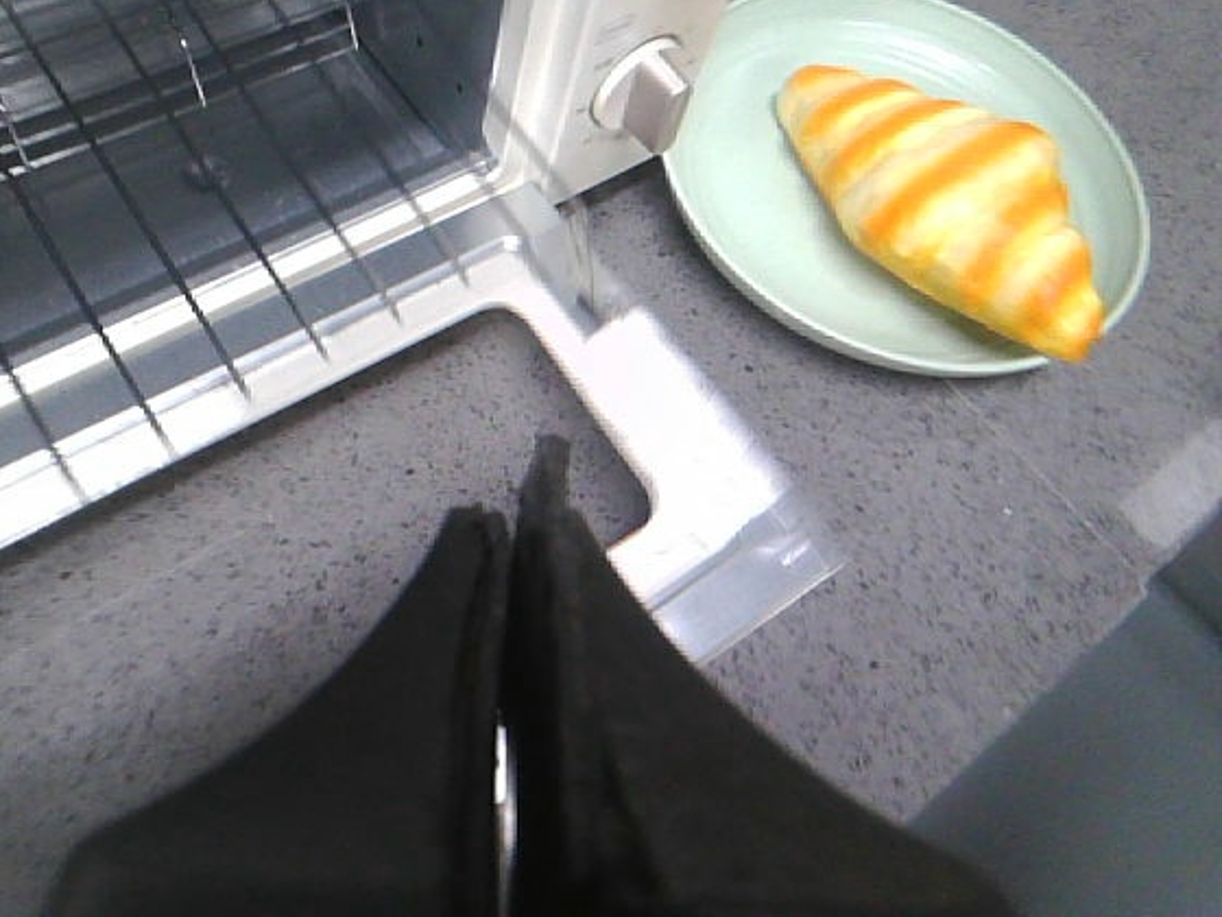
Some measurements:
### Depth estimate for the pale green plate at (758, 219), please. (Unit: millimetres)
Somewhere near 421 mm.

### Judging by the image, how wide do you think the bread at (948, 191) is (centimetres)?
6.6 cm, roughly.

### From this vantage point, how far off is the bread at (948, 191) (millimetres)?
372 mm, roughly.

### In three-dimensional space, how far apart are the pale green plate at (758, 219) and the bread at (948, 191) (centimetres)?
Looks like 7.3 cm.

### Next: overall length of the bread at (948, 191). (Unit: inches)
About 5.3 in, I think.

